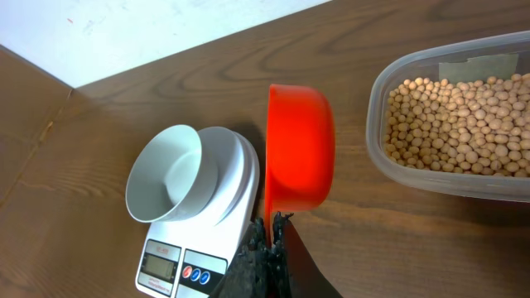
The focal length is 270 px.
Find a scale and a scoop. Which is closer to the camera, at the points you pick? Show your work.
Scale: pixel (190, 245), depth ≈ 31.5 cm
Scoop: pixel (301, 128), depth ≈ 9.3 cm
Comparison: 9.3 < 31.5
Closer: scoop
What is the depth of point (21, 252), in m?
0.567
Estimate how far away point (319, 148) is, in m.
0.092
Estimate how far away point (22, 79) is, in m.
0.808
